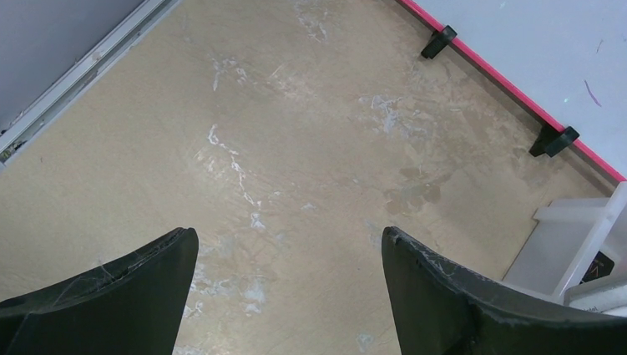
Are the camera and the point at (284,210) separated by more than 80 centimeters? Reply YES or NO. NO
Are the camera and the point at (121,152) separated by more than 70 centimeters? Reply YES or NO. NO
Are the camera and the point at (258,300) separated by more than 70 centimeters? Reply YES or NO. NO
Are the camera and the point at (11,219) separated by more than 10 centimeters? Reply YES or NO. YES
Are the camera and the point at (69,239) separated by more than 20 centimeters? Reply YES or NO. YES
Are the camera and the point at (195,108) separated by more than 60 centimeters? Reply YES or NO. NO
